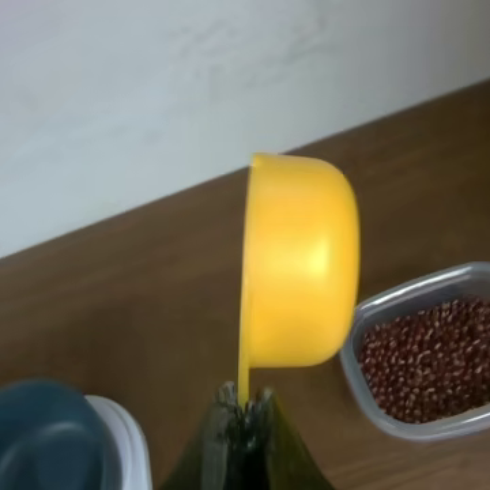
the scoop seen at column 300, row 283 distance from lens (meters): 0.101
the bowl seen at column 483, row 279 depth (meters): 0.367
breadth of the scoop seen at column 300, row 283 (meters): 0.028
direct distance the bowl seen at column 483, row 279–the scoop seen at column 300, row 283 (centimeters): 32.3
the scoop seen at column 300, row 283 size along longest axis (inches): 2.1
